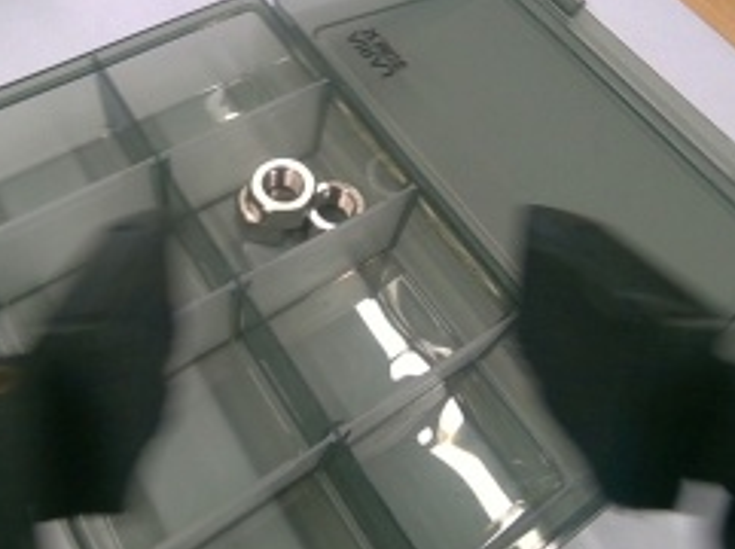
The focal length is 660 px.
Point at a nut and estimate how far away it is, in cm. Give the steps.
Position in the image: (272, 202)
Edges: (251, 235), (301, 166)
Apparent size = √((301 - 251)² + (235 - 166)²) = 85 px
Physical size ≈ 2.9 cm
Distance = focal length × physical size / apparent size = 660 × 2.9 / 85 = 22.5 cm
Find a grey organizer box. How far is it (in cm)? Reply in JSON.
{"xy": [358, 455], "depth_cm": 20.1}
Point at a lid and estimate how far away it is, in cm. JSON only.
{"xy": [526, 114], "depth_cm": 27.1}
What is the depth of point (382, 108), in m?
0.266
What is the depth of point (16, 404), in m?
0.063
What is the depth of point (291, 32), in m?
0.238
